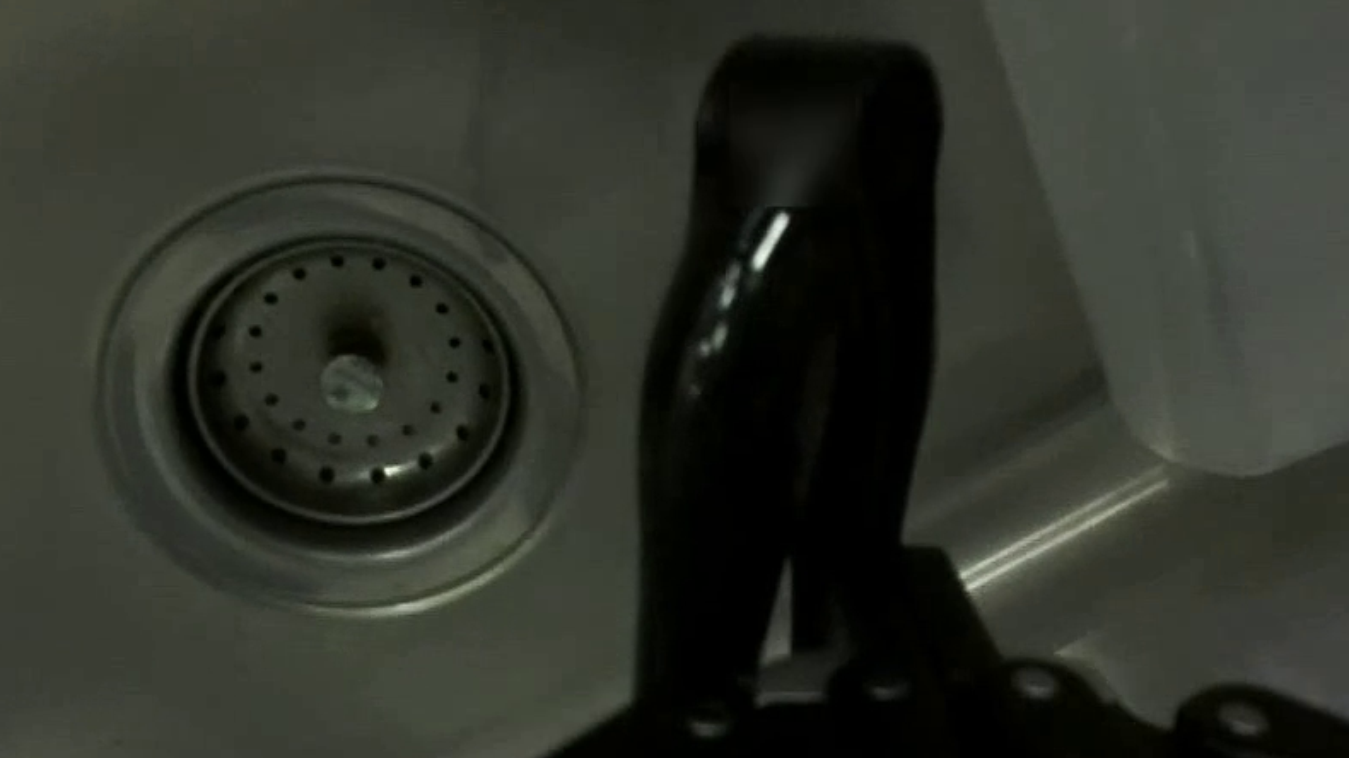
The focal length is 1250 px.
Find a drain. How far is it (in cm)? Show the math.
Pixel: (350, 393)
Endpoints: (222, 466), (474, 298)
Size in pixels = sqrt((474 - 222)^2 + (466 - 298)^2) = 303 px
True size ≈ 7.8 cm
Distance = focal length * true size / size in pixels = 1250 * 7.8 / 303 = 32.2 cm
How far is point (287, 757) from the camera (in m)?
0.355
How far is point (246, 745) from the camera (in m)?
0.351
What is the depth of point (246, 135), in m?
0.268
